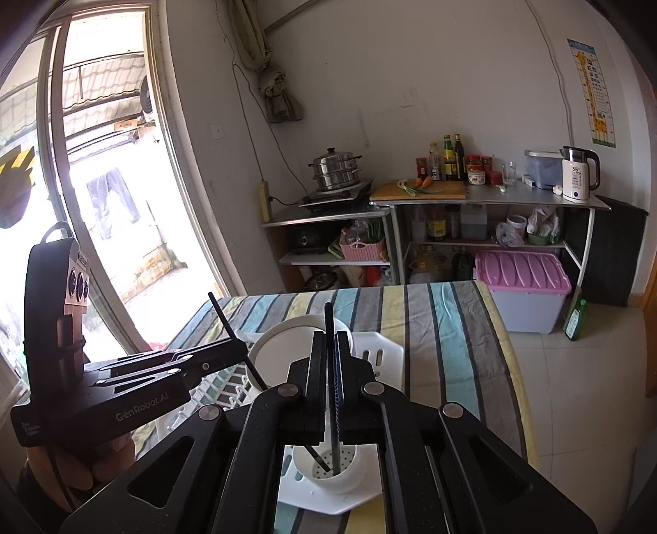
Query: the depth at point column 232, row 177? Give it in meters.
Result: 1.181
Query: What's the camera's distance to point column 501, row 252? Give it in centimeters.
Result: 116.5
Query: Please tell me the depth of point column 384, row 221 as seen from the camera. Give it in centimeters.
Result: 110.1
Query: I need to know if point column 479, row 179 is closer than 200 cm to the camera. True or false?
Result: True
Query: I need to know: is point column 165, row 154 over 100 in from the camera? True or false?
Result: False
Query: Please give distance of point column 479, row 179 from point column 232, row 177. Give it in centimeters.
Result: 126.5
